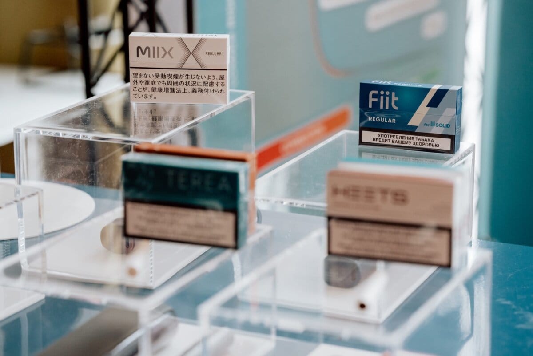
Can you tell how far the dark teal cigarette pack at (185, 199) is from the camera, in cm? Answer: Its depth is about 70.7 centimeters.
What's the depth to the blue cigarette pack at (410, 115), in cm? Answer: 88.0 centimeters or so.
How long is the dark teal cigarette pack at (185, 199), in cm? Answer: I'd say 7.1 centimeters.
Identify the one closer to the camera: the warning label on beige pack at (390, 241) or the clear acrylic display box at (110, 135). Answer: That's the warning label on beige pack.
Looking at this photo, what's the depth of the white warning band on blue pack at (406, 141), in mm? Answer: Approximately 889 millimeters.
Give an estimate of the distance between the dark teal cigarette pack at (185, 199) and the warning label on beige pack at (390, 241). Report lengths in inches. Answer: Close to 4.6 inches.
